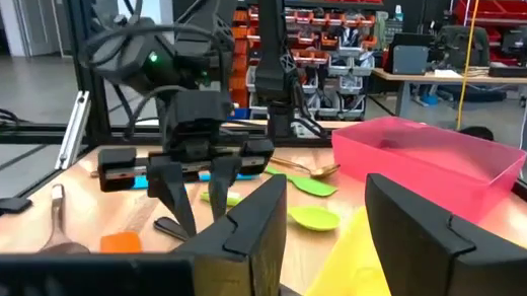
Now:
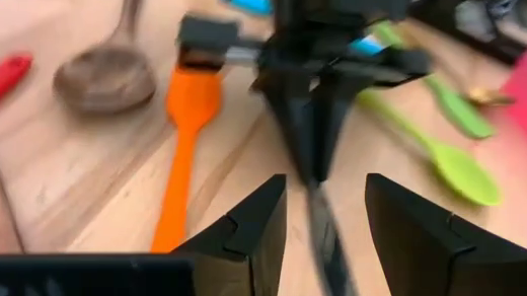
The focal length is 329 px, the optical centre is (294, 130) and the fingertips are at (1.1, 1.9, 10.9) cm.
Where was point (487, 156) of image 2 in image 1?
[334, 203]
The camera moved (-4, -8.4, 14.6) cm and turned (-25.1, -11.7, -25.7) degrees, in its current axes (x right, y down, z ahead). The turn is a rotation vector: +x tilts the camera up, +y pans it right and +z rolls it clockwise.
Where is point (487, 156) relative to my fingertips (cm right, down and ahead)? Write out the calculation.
Same point in image 1: (334, 203)
Lens distortion: small
Without the rotation = (334, 203) rotated by (25.1, 11.7, 25.7) degrees = (398, 87)
Disparity in x = 398 - 487 = -89 px
Pixels from centre = 398 - 294 = 104 px
Depth = (focal length * move right - pixels from centre * move ahead) / disparity = (329 * (-4) - 104 * 14.6) / (-89) = (-1316 - 1518.4) / (-89) = -2834.4 / (-89) = 31.8 cm
Right of the camera ≈ 18.8 cm
Down from the camera ≈ 2.5 cm
Offset = (right, down, depth) - fingertips = (18.8, 2.5, 31.8) - (1.1, 1.9, 10.9) = (17.7, 0.6, 20.9) cm
Is that point where the fingertips would close? no
